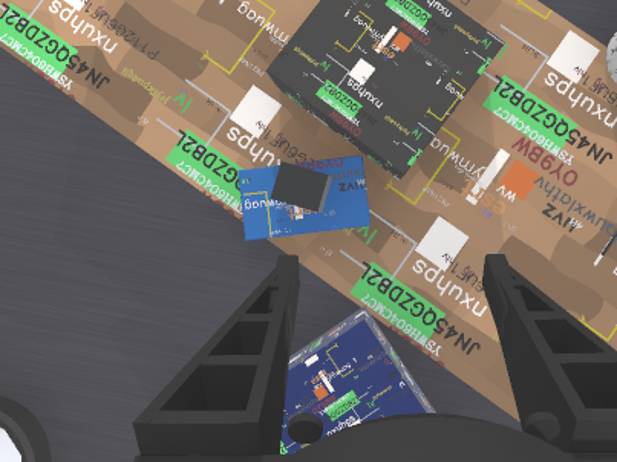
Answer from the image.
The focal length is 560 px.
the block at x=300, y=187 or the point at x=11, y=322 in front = block at x=300, y=187
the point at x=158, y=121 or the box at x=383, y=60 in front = box at x=383, y=60
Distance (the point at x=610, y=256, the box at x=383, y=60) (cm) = 20
